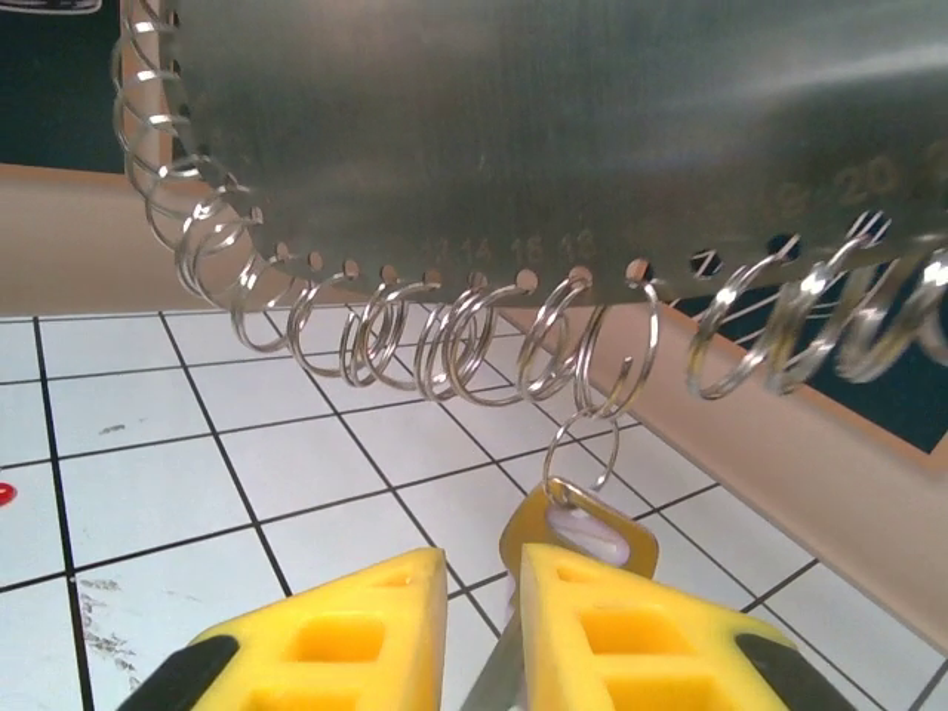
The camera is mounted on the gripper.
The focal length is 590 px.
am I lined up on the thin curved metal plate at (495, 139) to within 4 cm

Nope

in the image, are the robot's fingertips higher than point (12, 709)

Yep.

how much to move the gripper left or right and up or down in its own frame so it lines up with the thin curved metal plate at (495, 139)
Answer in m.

Right: 0.001 m, then up: 0.062 m.

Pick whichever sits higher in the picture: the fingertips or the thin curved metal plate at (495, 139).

The thin curved metal plate at (495, 139).

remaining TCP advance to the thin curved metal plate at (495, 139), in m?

About 0.030 m.

